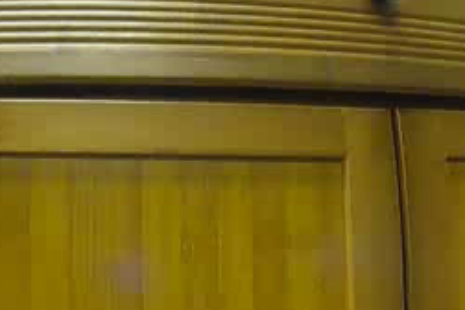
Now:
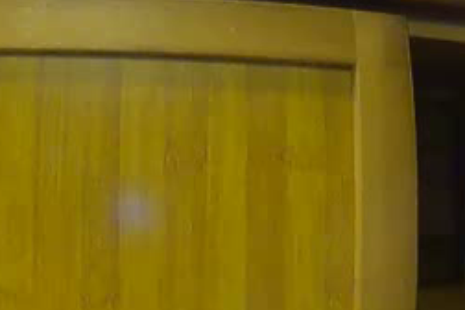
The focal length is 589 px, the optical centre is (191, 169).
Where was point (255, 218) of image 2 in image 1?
[260, 295]
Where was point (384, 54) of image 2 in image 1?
[371, 145]
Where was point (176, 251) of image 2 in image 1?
out of view
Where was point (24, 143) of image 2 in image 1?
[59, 234]
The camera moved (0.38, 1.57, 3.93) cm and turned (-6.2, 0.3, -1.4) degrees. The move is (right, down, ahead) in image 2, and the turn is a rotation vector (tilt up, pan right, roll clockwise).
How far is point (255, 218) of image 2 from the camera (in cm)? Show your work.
Match in image 1: (260, 295)
Lens distortion: too large to triangulate
Depth by eye ~ 24.3 cm
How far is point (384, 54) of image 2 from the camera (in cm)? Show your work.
Match in image 1: (371, 145)
Lens distortion: too large to triangulate
Depth by eye ~ 25.7 cm
